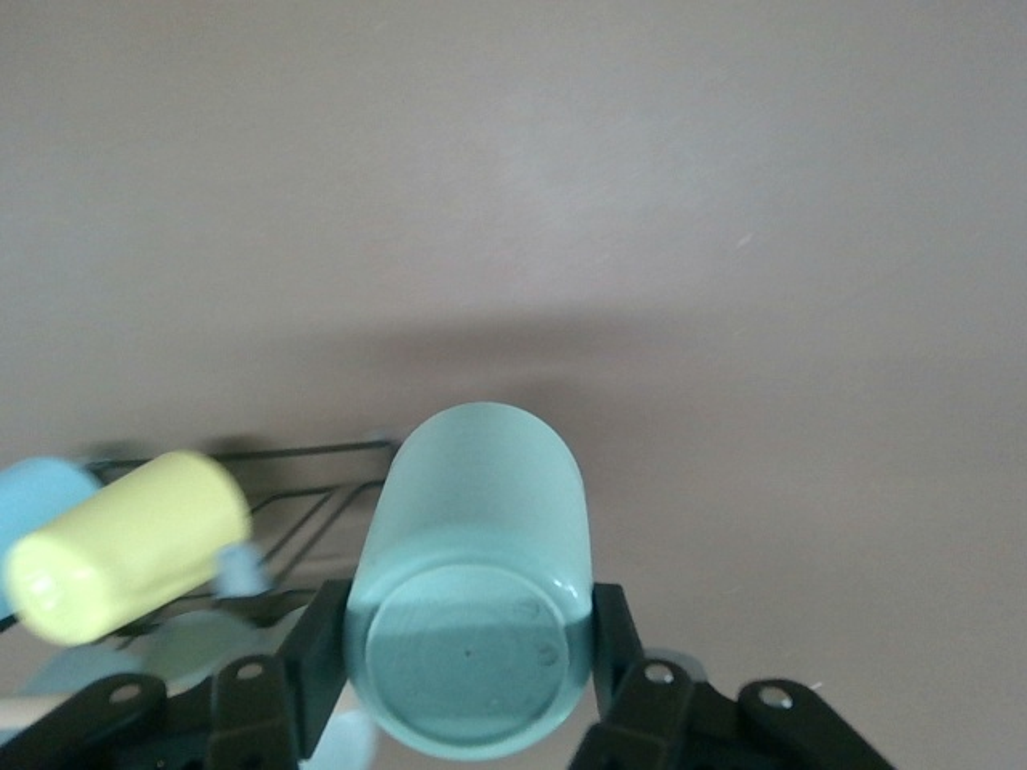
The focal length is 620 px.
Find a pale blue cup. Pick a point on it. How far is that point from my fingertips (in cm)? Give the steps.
Where the fingertips would meet: pixel (476, 613), depth ≈ 16.4 cm
Pale blue cup: pixel (469, 610), depth ≈ 13.4 cm
Ahead = object depth - fingertip depth = 13.4 - 16.4 = -3.0 cm
Right of the fingertips ≈ 0.0 cm
Down from the fingertips ≈ -1.2 cm
Distance = √(ahead² + right² + down²) = √((-3.0)² + 0.0² + (-1.2)²) = 3.2 cm
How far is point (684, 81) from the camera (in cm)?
36.6
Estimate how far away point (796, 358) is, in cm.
39.9
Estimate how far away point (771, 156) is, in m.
0.373
